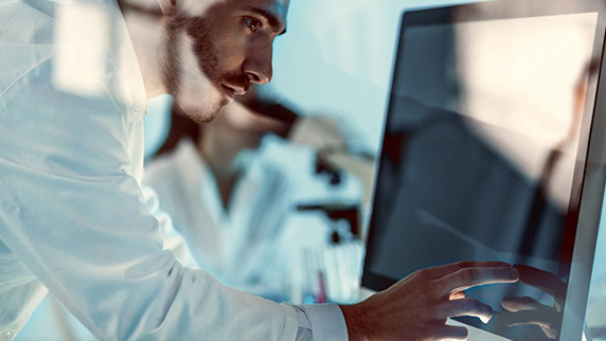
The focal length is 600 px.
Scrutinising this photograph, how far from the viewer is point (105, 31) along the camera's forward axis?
0.80 meters

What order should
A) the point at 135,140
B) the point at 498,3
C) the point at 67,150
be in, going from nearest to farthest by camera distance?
the point at 67,150, the point at 498,3, the point at 135,140

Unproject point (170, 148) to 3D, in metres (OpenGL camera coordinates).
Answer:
(-0.32, 0.05, -1.45)

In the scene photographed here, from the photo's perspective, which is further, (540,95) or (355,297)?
(355,297)

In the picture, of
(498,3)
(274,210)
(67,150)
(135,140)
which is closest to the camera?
(67,150)

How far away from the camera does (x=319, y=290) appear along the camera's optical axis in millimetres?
1177

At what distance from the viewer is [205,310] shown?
610mm

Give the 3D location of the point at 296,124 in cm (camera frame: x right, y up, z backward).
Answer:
(-1, 10, -129)

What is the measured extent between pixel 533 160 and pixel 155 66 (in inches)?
22.5

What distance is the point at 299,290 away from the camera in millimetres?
1221

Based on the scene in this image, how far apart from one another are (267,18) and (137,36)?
0.64 feet

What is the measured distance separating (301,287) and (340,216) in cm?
17

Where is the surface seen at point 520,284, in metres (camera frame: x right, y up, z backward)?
(0.25, -0.13, -0.70)

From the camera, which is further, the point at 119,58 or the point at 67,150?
the point at 119,58

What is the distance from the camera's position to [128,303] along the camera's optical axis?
1.96ft

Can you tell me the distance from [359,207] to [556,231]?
54cm

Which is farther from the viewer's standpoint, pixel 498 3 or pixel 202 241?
pixel 202 241

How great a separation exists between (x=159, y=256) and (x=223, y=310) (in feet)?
0.28

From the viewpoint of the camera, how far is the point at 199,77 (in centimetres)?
96

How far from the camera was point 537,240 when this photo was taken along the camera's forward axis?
684 millimetres

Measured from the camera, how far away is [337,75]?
1168 mm

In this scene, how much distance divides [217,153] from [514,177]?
876 mm

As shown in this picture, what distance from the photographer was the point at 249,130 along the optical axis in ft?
4.61
